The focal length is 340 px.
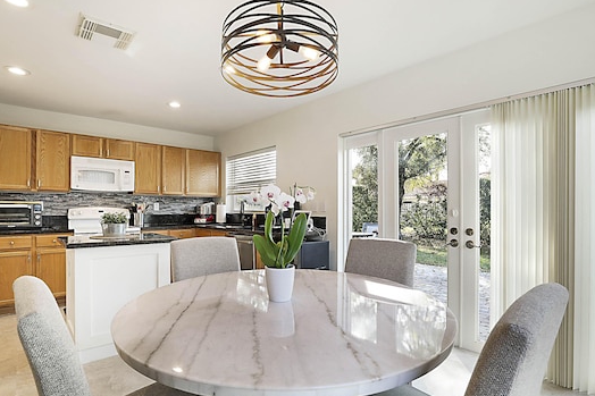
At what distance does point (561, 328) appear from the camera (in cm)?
218

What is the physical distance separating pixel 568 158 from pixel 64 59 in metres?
3.86

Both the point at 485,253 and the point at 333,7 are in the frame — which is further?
the point at 485,253

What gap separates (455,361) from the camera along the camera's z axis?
8.28 feet

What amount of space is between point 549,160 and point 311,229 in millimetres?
2116

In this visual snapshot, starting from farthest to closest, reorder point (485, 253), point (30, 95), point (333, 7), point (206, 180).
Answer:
point (206, 180) → point (30, 95) → point (485, 253) → point (333, 7)

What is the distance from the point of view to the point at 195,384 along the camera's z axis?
0.77m

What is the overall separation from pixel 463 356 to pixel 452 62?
2309 mm

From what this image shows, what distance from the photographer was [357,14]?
88.3 inches

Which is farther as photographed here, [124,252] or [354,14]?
[124,252]

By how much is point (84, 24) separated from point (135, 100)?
1.71m

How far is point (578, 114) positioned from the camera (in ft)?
7.09

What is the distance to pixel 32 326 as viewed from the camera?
0.73 metres

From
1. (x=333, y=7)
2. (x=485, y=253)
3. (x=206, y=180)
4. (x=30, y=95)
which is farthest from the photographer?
(x=206, y=180)

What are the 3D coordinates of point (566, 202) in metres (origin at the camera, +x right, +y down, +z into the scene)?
(1.69, 0.03, 2.18)

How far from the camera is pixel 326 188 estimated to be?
380 cm

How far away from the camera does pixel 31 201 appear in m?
4.29

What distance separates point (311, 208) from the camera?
3.94 meters

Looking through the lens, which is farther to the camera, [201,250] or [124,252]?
[124,252]

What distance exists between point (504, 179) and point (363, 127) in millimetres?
1374

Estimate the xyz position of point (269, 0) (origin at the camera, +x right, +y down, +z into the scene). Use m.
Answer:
(-0.11, -0.76, 1.34)

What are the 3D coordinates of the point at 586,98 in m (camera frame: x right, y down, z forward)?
(1.77, -0.61, 2.14)

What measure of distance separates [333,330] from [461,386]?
5.45ft
